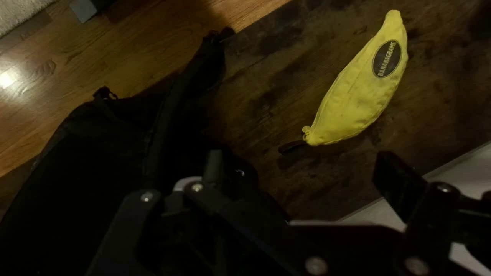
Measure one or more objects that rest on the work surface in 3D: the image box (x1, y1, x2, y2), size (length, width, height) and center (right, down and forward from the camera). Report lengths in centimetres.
yellow banana pouch: [302, 10, 408, 146], [21.3, 7.0, 5.9], [16.4, -7.5, 40.1] cm

